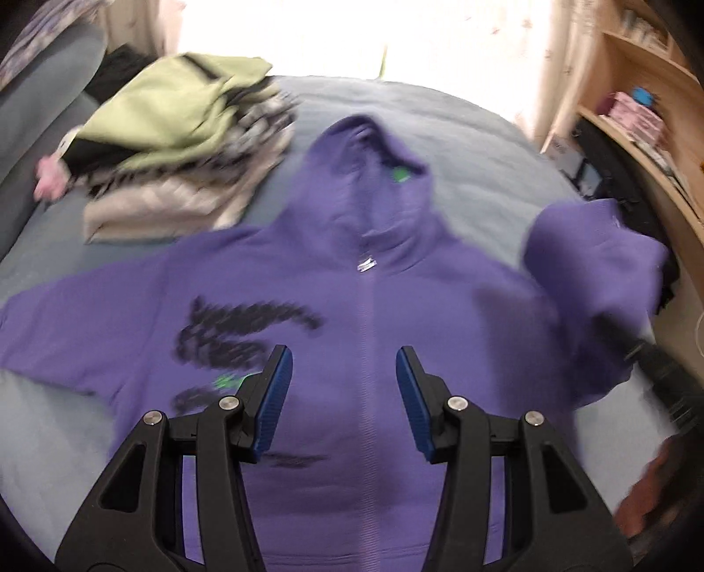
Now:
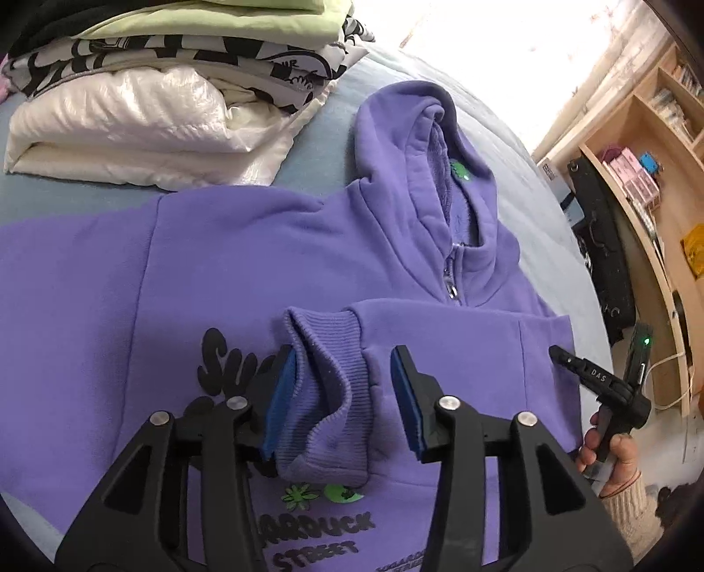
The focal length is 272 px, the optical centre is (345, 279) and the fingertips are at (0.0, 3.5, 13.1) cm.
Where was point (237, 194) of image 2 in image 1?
[206, 237]
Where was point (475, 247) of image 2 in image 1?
[383, 231]
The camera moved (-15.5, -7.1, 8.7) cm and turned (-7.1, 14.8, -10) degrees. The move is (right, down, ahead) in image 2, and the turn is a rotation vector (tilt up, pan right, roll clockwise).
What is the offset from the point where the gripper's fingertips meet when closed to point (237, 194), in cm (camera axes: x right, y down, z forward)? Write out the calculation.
Match in image 1: (206, 237)
Lens distortion: too large to triangulate
Depth ≈ 16.8 cm
Right of the camera ≈ -7.4 cm
Down from the camera ≈ -5.8 cm
From the fingertips = (right, down, depth) - fingertips = (-7.4, -5.8, 16.8) - (0.0, 3.5, 13.1) = (-7.4, -9.3, 3.7) cm
Between the fingers? no
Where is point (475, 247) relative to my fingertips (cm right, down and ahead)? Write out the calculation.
Match in image 1: (383, 231)
Lens distortion: small
Corrected for the turn = (383, 231) rotated by (7.1, -14.8, 10) degrees = (324, 197)
Disparity in x = 324 - 475 = -151 px
Pixels from centre = 324 - 345 = -21 px
Depth = (focal length · move right - pixels from centre · move ahead) / disparity = (272 · (-15.5) - (-21) · 8.7) / (-151) = (-4216 - (-182.7)) / (-151) = -4033.3 / (-151) = 26.7 cm
Right of the camera ≈ 13.9 cm
Down from the camera ≈ -3.4 cm
From the fingertips = (right, down, depth) - fingertips = (13.9, -3.4, 26.7) - (0.0, 3.5, 13.1) = (13.9, -6.9, 13.6) cm
Between the fingers? no
